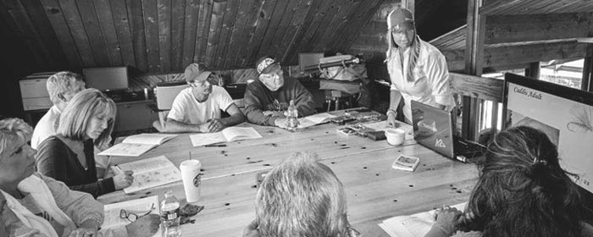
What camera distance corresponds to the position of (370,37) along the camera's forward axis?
18.9ft

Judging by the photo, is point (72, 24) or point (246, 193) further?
point (72, 24)

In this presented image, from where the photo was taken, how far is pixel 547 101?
1.58m

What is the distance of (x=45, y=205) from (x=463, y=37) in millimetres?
5052

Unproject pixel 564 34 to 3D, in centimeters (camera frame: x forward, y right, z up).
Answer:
(560, 350, 110)

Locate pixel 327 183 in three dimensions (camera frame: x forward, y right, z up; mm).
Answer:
(1018, 73, -154)

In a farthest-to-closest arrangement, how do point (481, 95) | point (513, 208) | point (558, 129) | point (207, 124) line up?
1. point (481, 95)
2. point (207, 124)
3. point (558, 129)
4. point (513, 208)

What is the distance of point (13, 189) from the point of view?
144 centimetres

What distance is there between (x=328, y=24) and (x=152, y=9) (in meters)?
2.19

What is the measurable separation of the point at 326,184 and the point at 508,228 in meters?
0.50

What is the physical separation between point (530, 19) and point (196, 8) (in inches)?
158

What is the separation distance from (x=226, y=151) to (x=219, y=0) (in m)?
2.59

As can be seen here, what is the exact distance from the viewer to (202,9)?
465 centimetres

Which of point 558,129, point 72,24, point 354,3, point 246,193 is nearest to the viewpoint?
point 558,129

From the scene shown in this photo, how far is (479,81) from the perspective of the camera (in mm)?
3566

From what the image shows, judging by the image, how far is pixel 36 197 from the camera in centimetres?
153

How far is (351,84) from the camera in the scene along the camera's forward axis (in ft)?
16.3

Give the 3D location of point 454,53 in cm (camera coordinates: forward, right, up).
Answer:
(547, 201, 83)

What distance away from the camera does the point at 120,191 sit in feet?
6.25

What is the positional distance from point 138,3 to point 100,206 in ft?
10.4

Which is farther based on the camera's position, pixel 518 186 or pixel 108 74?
pixel 108 74

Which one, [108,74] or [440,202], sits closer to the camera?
[440,202]

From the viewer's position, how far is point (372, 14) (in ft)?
18.3
